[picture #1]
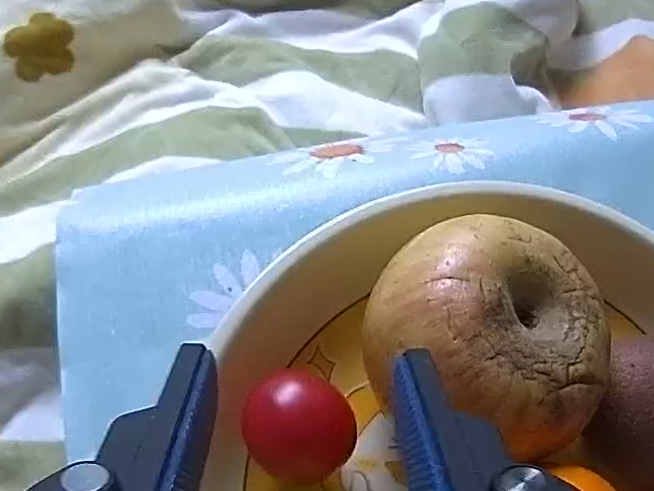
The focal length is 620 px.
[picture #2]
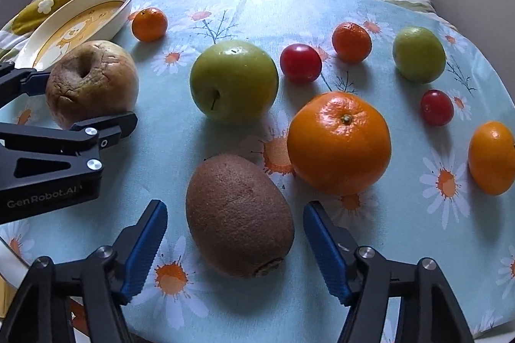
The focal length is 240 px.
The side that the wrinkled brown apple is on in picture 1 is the right.
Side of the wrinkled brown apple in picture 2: left.
